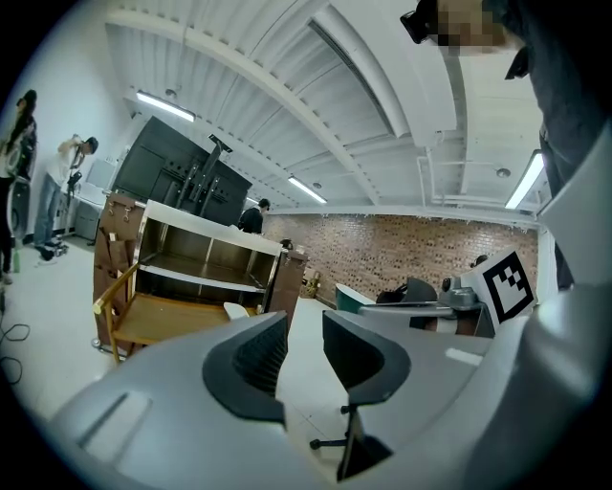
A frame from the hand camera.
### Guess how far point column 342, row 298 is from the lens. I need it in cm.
266.0 centimetres

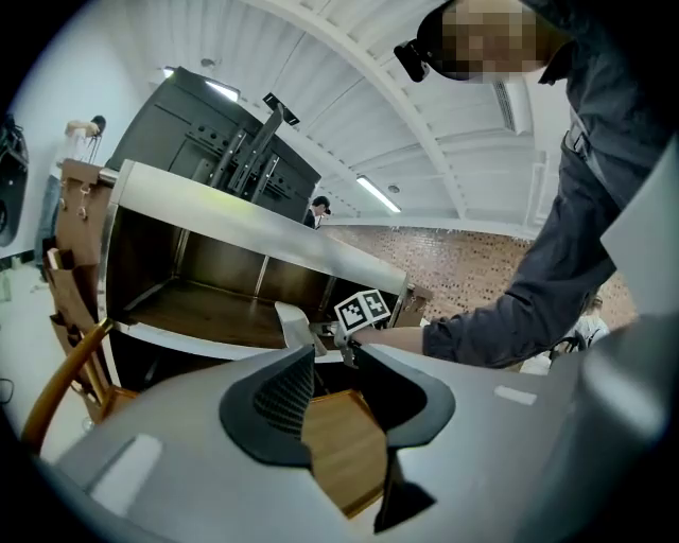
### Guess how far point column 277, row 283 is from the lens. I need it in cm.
73.4 centimetres

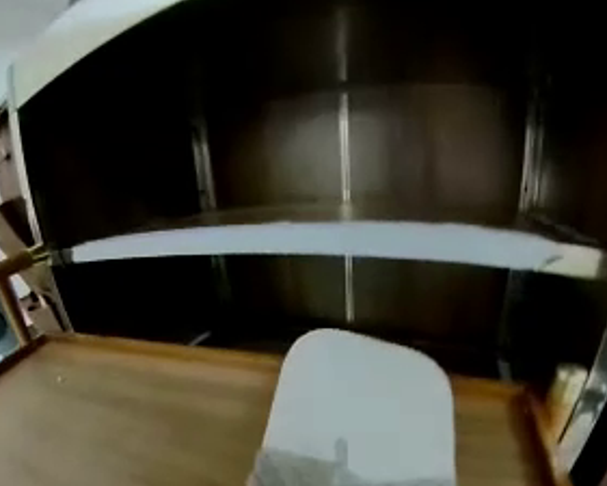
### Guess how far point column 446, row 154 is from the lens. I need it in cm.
62.8 centimetres

